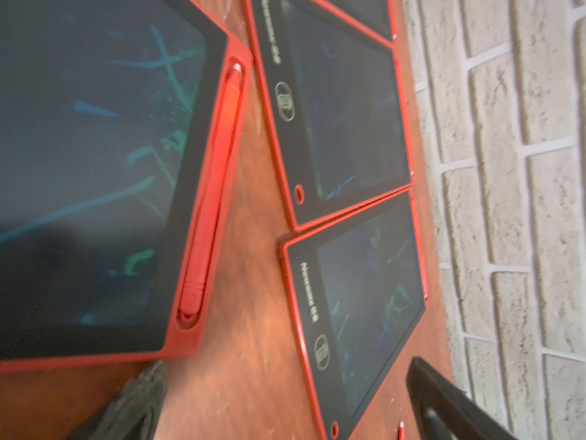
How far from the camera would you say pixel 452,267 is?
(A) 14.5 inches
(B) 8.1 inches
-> A
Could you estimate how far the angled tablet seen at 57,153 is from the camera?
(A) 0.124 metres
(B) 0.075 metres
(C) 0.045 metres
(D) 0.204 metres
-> B
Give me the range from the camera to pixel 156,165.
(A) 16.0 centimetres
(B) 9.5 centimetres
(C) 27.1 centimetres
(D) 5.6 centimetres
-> B
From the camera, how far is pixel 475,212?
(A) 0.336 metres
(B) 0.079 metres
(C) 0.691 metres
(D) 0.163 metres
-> A
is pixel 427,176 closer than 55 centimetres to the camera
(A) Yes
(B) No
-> A
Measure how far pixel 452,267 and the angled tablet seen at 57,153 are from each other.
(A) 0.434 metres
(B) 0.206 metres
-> A
